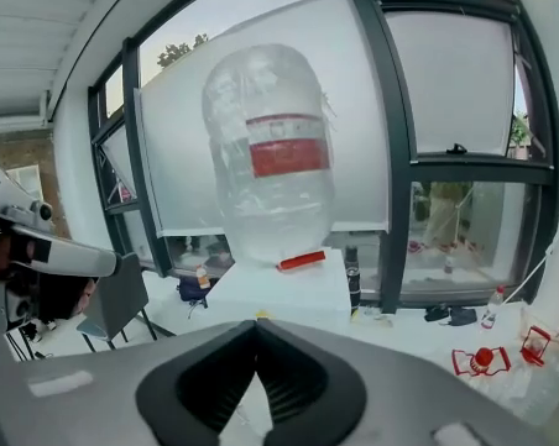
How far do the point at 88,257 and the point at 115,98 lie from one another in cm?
222.7

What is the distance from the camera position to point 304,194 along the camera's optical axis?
323mm

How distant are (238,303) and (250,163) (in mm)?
260

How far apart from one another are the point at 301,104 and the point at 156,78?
4.797 feet

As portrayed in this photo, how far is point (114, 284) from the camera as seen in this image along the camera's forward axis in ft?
2.249

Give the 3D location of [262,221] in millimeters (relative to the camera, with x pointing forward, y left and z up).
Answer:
(336, 30, 2)

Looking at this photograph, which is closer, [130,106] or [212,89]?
[212,89]

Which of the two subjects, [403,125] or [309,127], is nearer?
[309,127]

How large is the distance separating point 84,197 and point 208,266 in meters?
1.628

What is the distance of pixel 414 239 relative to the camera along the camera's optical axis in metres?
0.857

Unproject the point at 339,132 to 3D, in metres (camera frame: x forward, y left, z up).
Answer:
(0.784, -0.273, 0.401)

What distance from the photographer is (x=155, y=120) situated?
43.30 inches

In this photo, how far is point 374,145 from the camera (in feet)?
2.464

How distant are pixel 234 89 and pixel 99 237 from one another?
2300 mm

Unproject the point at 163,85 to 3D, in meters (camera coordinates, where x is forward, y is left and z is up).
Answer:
(1.001, 0.789, 0.989)

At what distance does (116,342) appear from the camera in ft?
3.276

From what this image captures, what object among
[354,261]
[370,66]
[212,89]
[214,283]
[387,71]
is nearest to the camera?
[212,89]

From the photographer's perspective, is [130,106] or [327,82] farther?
[130,106]

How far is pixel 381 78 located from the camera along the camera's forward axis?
1.965 feet

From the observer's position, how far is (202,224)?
119.5 centimetres

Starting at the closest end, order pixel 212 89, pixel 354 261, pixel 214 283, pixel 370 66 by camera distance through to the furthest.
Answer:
pixel 212 89 → pixel 370 66 → pixel 354 261 → pixel 214 283

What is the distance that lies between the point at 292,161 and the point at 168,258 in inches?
61.02

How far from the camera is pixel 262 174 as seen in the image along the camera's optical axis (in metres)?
0.307
